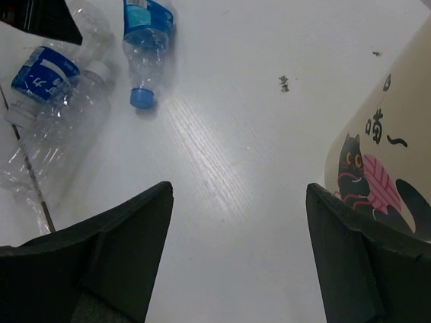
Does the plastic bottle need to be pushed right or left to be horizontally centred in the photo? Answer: right
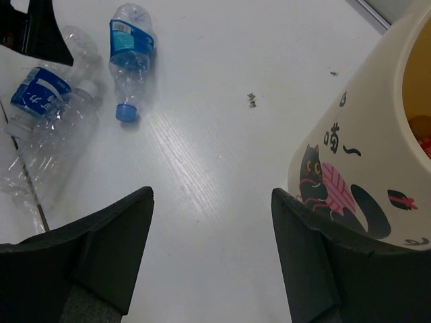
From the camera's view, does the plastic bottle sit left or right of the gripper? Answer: left
